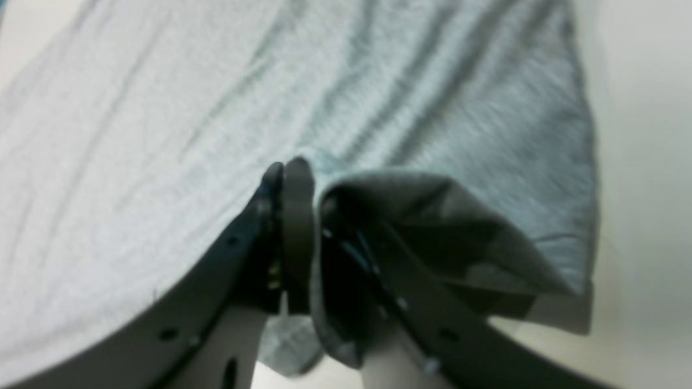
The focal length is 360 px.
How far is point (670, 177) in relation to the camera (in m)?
0.155

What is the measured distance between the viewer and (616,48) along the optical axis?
0.575ft

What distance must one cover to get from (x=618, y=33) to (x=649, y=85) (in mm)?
30

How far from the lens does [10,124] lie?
47.0 cm

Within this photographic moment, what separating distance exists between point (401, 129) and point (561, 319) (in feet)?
0.399

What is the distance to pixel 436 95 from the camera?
0.206m

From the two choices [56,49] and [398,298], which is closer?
[398,298]

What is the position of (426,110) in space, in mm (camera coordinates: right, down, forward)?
(45, -47, 206)

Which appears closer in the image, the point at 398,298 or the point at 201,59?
the point at 398,298

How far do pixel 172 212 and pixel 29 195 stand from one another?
25.6cm

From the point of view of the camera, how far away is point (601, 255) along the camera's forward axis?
0.520 ft

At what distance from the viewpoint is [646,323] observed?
14.6 centimetres

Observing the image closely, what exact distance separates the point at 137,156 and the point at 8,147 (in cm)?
29.1

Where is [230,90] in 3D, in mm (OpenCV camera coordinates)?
(-93, -83, 286)

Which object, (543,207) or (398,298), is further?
(543,207)

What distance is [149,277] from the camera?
0.900 ft

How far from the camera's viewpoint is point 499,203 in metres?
0.178

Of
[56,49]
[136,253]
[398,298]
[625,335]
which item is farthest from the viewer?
[56,49]

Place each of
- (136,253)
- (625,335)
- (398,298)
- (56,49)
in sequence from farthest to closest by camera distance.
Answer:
(56,49), (136,253), (625,335), (398,298)

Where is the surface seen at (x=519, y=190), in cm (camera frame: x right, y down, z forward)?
(8.3, -0.2, 17.7)

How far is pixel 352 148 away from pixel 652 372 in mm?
170

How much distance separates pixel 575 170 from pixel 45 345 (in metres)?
0.439

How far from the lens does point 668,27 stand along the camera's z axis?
0.169 m
